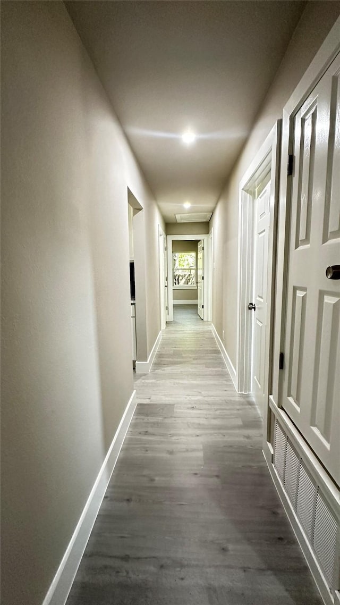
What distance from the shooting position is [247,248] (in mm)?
2350

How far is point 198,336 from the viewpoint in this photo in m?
4.72

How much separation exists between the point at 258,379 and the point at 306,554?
4.16 feet

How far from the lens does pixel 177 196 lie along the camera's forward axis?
153 inches

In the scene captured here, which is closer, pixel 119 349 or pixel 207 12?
pixel 207 12

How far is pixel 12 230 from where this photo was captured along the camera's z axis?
711mm

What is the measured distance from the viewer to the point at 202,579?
1.01 m

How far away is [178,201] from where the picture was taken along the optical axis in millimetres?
4156

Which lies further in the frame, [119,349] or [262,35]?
[119,349]

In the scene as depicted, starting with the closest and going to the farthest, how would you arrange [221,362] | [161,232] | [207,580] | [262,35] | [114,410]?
[207,580] → [262,35] → [114,410] → [221,362] → [161,232]

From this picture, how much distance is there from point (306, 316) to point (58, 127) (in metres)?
1.29

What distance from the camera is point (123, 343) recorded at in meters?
1.93

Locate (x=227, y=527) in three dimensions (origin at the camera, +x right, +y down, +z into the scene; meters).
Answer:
(0.28, 1.09, 1.21)

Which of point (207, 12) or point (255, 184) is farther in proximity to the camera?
point (255, 184)

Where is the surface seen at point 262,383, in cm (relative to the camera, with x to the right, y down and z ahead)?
(78, 68, 211)

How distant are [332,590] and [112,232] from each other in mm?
1936

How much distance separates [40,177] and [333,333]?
3.81 feet

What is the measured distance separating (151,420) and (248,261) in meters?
1.66

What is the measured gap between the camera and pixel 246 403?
2322mm

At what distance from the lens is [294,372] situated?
1.25 meters

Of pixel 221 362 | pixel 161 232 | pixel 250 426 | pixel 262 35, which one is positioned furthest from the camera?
pixel 161 232

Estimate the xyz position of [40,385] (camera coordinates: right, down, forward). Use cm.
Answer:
(-44, 28, 84)

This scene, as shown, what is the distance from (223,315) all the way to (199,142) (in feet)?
7.49
